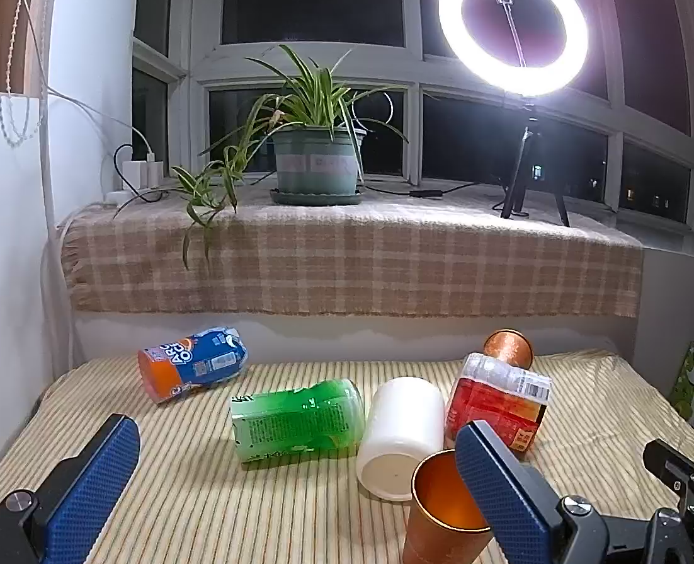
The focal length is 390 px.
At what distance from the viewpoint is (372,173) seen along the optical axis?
1.239 metres

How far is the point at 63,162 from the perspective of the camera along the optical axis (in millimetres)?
442

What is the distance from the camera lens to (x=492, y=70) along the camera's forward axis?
0.532 m

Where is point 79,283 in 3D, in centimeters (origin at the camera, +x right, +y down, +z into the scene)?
(-37.6, -0.5, 45.6)

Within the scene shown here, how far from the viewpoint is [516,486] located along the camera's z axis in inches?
2.96

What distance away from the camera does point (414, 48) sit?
1.064 meters

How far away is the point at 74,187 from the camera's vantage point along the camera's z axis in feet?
1.573

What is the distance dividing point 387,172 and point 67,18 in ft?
3.355

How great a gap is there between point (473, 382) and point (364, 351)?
8.27 inches

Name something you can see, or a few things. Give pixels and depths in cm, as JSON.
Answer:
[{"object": "green bottle", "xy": [296, 430], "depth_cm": 31.5}, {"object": "white cup", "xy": [400, 446], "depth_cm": 27.0}, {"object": "copper cup", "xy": [441, 534], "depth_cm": 18.2}, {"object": "plant pot", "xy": [318, 172], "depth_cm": 54.8}]

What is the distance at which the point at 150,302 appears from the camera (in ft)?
1.567

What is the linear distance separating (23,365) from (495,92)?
142.8 cm

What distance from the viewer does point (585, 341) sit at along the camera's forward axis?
1.886 ft

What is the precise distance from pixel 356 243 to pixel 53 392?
43.8 centimetres

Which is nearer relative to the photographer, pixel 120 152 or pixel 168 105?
pixel 120 152

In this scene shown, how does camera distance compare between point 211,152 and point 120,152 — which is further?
point 211,152

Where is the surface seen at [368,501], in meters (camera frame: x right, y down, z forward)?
(0.023, 0.181, 0.288)

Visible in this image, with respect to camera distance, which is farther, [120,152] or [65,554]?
[120,152]
